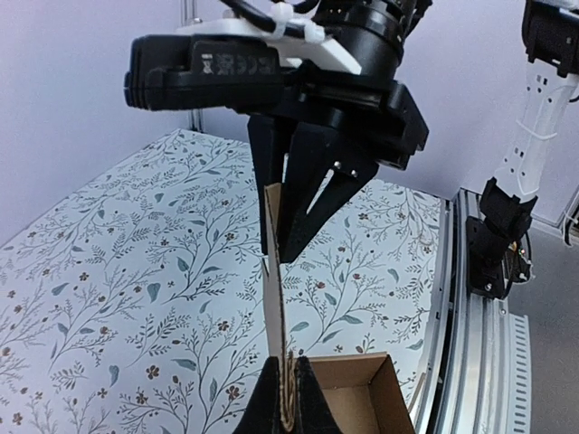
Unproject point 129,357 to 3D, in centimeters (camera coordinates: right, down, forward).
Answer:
(-18.8, 17.4, 30.8)

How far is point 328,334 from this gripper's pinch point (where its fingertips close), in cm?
28.7

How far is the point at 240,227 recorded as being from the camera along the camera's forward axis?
505 mm

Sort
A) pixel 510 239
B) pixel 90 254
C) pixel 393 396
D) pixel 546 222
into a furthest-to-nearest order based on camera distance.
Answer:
1. pixel 546 222
2. pixel 90 254
3. pixel 510 239
4. pixel 393 396

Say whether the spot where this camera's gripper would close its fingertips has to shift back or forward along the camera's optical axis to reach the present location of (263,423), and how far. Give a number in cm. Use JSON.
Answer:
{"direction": "back", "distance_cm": 3.3}

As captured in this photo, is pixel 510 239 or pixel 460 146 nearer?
pixel 510 239

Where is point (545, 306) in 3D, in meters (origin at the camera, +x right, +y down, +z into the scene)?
(0.433, 0.159, 0.373)

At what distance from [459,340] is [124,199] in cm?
61.7

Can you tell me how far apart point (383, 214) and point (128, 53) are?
649 mm

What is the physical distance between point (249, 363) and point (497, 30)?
2.310 feet

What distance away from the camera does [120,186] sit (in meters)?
0.583

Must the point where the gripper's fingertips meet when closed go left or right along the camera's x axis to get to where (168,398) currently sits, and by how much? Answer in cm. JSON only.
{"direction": "left", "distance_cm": 12.9}

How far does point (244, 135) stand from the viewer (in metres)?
0.809

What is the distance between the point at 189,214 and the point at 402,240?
36.9cm

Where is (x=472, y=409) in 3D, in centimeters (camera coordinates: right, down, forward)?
(21.8, 23.2, 26.5)

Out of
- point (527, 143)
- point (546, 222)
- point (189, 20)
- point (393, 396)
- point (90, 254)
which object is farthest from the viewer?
point (189, 20)

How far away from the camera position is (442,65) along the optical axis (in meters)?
0.524

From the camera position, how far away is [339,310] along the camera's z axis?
0.385m

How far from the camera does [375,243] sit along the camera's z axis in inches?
19.17

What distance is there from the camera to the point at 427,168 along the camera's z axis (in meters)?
0.660

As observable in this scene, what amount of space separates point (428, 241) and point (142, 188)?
1.823ft

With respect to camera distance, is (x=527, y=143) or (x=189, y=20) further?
(x=189, y=20)

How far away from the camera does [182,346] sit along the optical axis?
33.0 centimetres

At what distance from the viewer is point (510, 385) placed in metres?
0.280

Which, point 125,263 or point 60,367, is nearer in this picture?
point 60,367

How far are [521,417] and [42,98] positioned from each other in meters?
0.902

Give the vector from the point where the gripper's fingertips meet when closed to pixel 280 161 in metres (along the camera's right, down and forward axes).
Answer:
(-0.004, -0.080, 0.074)
